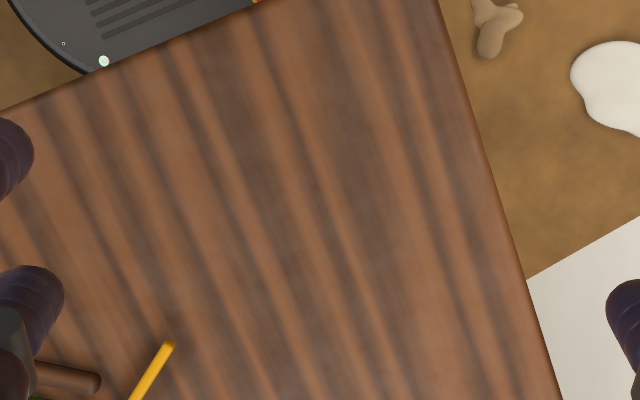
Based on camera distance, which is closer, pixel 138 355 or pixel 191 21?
pixel 138 355

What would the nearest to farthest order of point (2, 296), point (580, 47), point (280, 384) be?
point (2, 296) < point (280, 384) < point (580, 47)

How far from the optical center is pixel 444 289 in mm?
598

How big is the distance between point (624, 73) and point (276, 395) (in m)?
1.066

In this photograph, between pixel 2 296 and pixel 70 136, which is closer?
pixel 2 296

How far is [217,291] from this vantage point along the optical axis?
615 millimetres

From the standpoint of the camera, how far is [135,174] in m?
0.582

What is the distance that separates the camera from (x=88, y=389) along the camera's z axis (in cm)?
63.4

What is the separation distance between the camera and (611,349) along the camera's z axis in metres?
1.459

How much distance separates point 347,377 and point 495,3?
3.106ft

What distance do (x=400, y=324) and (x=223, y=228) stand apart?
21.9 cm

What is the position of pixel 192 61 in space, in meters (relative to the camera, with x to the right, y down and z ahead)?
(-0.124, -0.135, 0.546)

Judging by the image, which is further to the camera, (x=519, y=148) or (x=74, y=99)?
(x=519, y=148)

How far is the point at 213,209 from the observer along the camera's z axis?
1.929 ft

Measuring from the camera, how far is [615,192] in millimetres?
1344

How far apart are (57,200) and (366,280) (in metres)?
0.340

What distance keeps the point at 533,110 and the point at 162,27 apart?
2.749ft

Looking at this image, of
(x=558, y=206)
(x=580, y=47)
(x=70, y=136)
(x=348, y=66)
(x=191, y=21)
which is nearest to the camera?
(x=348, y=66)

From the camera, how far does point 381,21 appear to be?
1.721 ft

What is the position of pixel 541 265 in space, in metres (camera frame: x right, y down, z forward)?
(0.557, 0.165, 1.408)

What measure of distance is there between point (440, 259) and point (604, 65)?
90.0cm

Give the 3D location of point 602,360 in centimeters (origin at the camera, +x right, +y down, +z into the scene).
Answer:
(74.2, 42.1, 147.1)

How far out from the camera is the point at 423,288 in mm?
600
